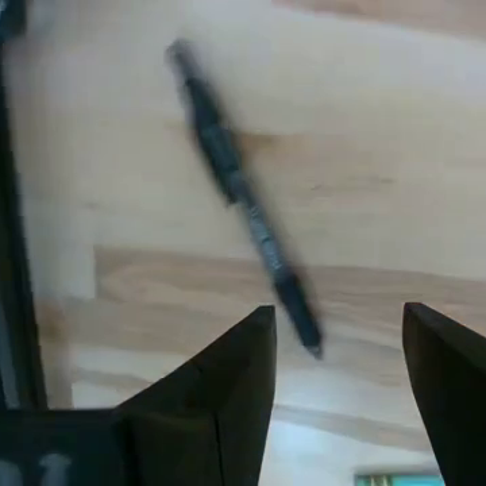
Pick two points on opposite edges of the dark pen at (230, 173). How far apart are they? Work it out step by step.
Real size ≈ 14.8 cm
Endpoints: (171, 46), (316, 357)
Size in the image = √((316 − 171)² + (357 − 46)²) = 343 px
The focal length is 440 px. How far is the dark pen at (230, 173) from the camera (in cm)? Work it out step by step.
Distance = focal length × real size / size in the image = 440 × 14.8 / 343 = 19.0 cm
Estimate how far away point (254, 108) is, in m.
0.166
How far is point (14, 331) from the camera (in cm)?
20.2
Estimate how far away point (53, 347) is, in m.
0.226
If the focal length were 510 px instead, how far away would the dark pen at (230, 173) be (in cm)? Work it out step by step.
Distance = focal length × real size / size in the image = 510 × 14.8 / 343 = 22.0 cm
